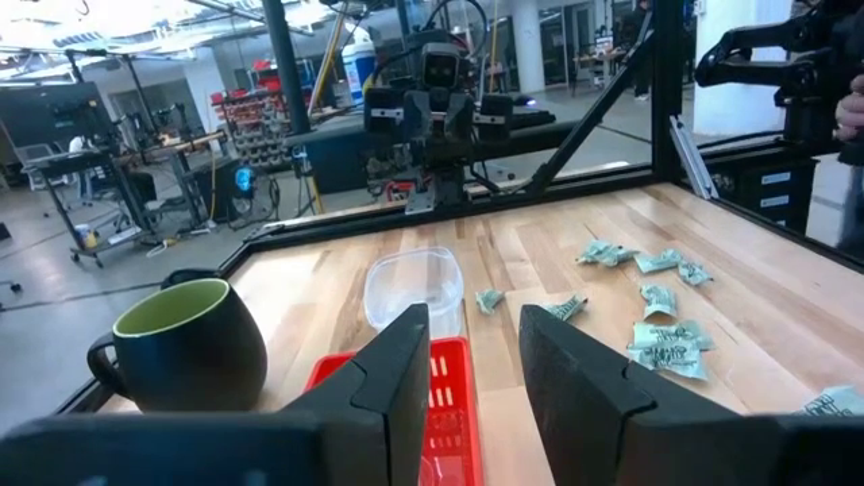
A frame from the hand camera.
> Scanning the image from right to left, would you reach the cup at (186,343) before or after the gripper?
after
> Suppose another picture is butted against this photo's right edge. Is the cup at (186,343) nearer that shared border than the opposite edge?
no
